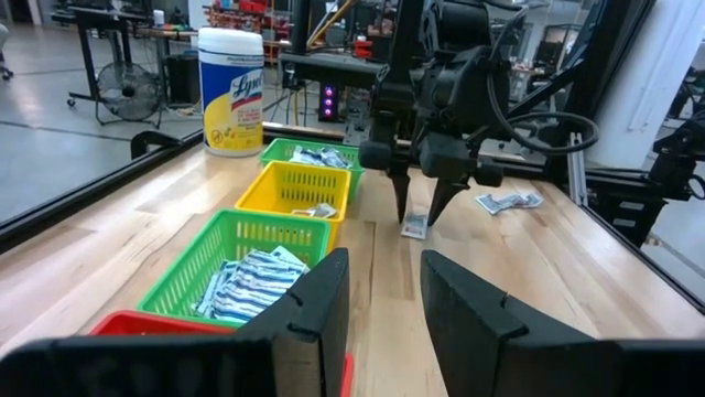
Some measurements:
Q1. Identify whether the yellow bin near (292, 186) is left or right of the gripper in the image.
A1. left

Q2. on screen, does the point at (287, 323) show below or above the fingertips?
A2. below

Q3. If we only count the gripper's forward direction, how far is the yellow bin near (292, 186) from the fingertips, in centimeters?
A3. 39.8 cm

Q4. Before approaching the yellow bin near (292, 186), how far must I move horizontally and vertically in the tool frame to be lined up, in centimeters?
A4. left: 10.3 cm / down: 10.1 cm

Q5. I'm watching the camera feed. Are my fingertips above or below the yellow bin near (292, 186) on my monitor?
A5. below

